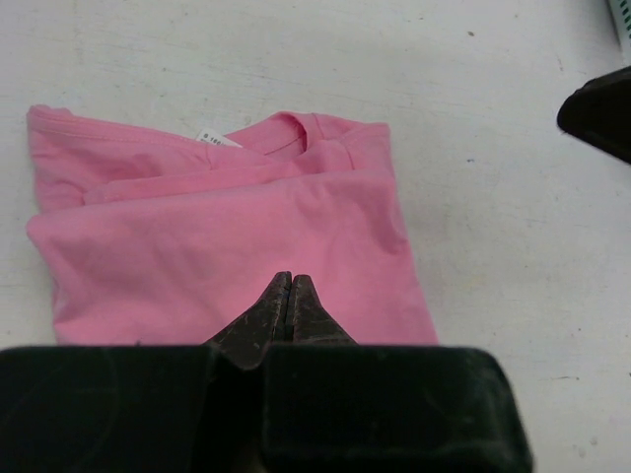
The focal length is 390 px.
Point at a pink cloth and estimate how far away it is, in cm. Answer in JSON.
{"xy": [163, 232], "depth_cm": 21.3}
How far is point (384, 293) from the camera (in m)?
0.249
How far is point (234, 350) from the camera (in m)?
0.077
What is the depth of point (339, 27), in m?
0.333
